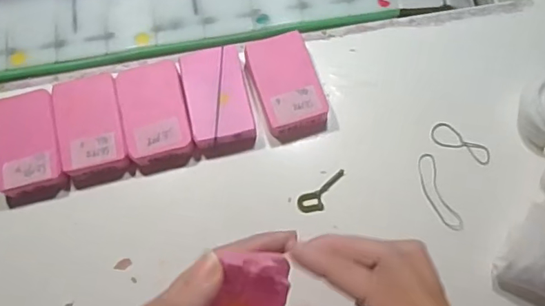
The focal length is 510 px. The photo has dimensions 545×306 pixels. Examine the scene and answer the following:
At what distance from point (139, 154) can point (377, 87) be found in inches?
7.18

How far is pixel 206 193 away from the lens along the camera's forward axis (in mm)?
363

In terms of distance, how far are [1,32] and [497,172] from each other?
389mm

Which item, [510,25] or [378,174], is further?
[510,25]

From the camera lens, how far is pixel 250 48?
1.238ft

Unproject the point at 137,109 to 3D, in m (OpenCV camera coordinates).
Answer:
(-0.097, -0.031, 0.364)

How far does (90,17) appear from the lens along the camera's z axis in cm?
39.7

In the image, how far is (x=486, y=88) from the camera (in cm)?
38.4

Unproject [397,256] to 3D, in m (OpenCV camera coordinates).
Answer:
(0.063, 0.052, 0.255)

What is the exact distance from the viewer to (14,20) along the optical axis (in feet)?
1.318

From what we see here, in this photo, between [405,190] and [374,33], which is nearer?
[405,190]

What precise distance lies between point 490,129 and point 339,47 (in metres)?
0.128

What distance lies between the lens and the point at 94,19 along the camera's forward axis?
15.62 inches

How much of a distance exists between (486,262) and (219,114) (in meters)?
0.210

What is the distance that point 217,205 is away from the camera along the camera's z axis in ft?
1.178

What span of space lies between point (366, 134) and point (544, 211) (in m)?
0.126

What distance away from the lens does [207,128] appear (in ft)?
1.178

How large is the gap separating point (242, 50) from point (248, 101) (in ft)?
0.136

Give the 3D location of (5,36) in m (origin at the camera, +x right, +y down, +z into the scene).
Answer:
(-0.209, -0.091, 0.397)

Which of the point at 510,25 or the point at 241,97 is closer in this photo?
the point at 241,97

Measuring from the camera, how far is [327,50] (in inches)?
15.66
